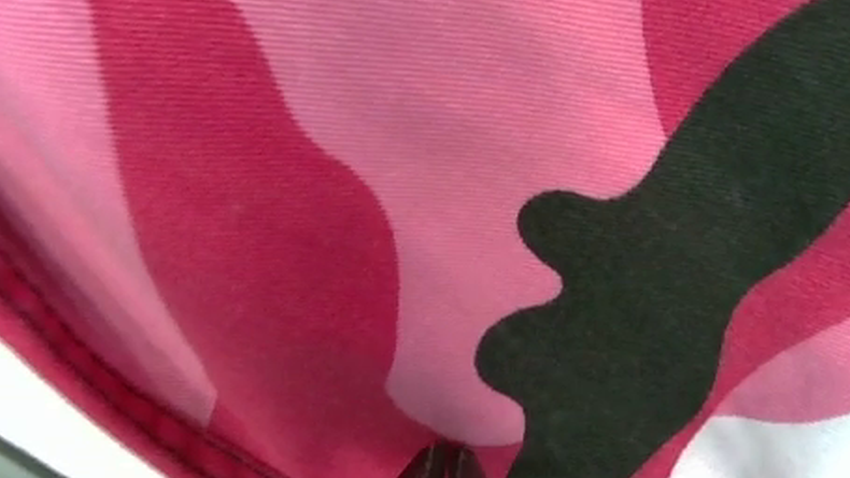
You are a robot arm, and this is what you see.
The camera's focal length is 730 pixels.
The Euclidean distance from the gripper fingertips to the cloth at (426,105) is 0.068 metres.
